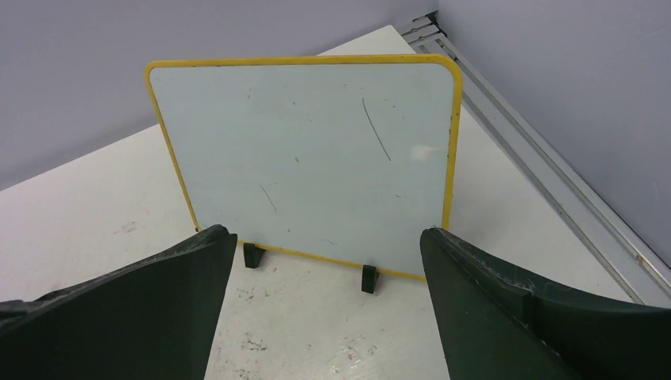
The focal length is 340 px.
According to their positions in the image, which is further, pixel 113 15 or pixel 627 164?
pixel 113 15

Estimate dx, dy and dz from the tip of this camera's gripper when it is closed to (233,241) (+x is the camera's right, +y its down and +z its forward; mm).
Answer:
(-41, 4, 1)

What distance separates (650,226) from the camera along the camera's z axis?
35.2cm

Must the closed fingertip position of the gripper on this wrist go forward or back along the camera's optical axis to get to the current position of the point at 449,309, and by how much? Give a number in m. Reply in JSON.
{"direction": "back", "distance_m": 0.036}

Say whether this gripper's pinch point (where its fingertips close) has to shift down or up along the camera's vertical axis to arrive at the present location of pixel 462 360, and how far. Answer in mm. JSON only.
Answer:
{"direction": "down", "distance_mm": 34}

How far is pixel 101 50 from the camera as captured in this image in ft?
1.688

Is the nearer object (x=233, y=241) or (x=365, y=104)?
(x=233, y=241)

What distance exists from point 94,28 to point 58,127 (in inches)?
8.18

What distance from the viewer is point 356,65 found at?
26.4 cm

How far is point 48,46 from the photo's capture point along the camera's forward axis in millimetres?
490

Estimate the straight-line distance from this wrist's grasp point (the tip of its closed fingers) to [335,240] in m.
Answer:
0.212

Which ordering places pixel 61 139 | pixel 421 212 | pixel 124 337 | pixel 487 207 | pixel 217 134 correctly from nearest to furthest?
pixel 124 337
pixel 421 212
pixel 217 134
pixel 487 207
pixel 61 139

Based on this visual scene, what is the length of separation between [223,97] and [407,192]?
7.49 inches

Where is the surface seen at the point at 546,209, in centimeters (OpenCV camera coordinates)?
(23.1, 2.2, 36.9)

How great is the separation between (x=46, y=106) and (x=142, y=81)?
0.157 m

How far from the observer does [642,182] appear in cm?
34.3

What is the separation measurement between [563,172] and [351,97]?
297 millimetres

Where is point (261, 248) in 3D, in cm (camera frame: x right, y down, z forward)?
(-8.5, 7.0, 40.9)

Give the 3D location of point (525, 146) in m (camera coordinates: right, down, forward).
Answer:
(0.247, -0.054, 0.437)

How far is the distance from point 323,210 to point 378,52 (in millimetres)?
363

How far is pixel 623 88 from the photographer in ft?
1.059

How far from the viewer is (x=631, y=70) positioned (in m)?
0.309

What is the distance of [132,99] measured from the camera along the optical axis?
1.936ft

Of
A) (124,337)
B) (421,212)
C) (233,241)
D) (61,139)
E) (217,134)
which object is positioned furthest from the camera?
(61,139)

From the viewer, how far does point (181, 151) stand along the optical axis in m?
0.372

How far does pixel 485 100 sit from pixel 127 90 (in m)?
0.575

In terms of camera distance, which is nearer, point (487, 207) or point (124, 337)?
point (124, 337)
